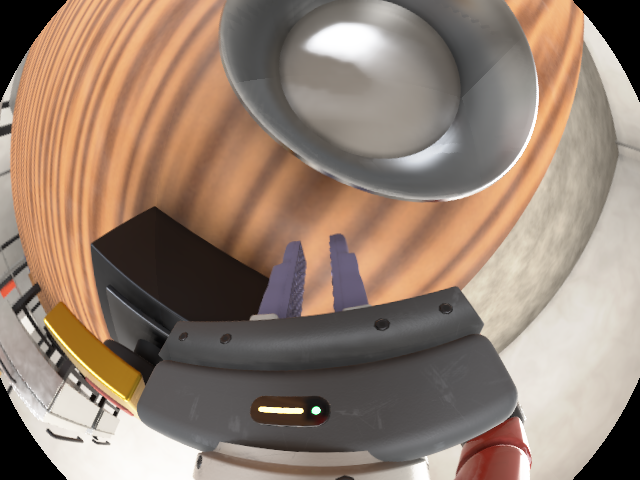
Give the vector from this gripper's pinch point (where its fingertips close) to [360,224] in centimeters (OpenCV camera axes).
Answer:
(3.7, -2.0, 2.6)

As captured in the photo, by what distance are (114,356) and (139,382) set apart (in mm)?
13

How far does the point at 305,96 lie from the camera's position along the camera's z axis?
130 mm

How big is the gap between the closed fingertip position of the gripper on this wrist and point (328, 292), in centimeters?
7.6

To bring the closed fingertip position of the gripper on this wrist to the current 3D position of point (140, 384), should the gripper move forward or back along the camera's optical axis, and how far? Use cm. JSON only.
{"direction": "back", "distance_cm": 11.0}

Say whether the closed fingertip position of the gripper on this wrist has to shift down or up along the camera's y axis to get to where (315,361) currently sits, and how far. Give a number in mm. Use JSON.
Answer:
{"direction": "down", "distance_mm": 25}

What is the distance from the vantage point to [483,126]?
101 mm

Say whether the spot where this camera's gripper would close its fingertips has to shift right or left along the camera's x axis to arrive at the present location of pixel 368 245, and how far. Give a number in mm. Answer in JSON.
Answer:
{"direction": "right", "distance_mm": 46}

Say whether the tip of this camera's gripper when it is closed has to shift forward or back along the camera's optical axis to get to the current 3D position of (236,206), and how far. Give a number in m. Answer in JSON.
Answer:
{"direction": "forward", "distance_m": 0.019}

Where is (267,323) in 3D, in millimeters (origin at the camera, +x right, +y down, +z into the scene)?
(-17, 28, 65)

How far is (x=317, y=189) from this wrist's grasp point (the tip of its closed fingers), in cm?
5.0

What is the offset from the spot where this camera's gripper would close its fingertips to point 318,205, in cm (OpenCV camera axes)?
(0.1, -3.5, 1.9)

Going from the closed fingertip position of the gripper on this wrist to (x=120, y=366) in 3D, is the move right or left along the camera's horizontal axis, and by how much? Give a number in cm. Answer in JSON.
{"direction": "left", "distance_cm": 6.7}

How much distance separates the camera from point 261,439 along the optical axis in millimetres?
30

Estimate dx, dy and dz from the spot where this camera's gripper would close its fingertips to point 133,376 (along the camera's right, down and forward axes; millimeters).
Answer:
(-62, 40, -112)

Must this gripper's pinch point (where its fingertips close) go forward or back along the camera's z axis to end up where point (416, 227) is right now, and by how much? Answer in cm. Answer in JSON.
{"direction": "forward", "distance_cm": 2.7}

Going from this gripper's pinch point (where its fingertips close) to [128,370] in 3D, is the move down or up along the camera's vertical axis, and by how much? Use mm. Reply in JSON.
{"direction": "down", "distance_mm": 38}

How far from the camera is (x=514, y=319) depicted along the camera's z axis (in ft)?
4.83
